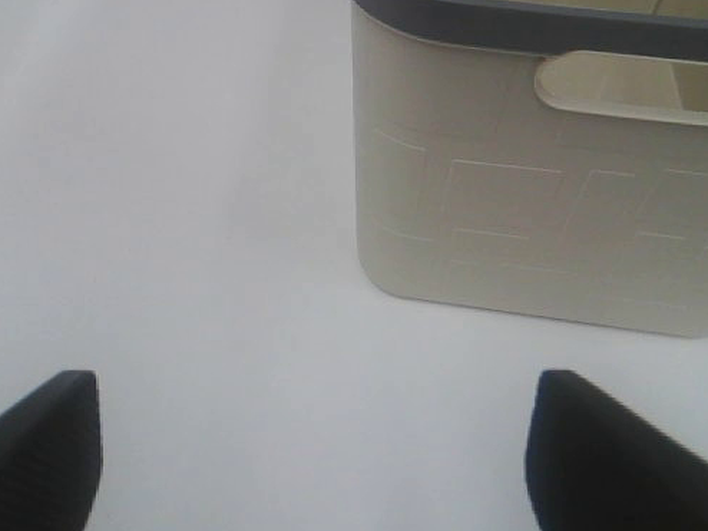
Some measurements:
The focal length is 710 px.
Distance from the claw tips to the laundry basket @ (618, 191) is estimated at 23.8 cm.
